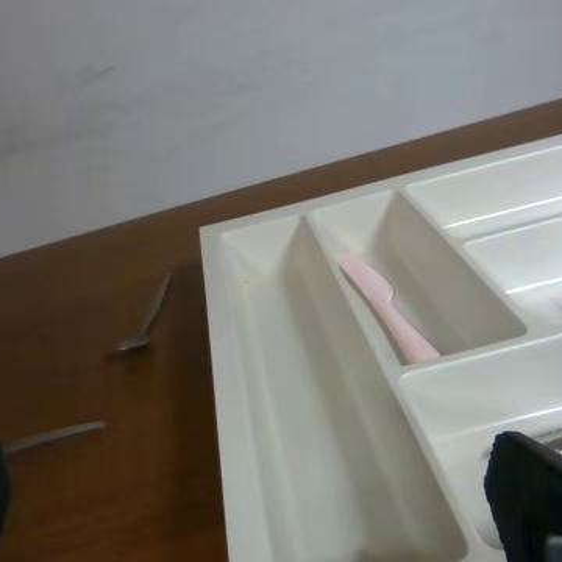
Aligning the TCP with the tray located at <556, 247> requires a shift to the right.
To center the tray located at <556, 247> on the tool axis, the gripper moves 8.8 inches right and 2.6 inches down.
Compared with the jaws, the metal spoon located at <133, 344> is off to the left.
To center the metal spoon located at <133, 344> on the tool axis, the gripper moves 3.8 inches left and 6.0 inches down.
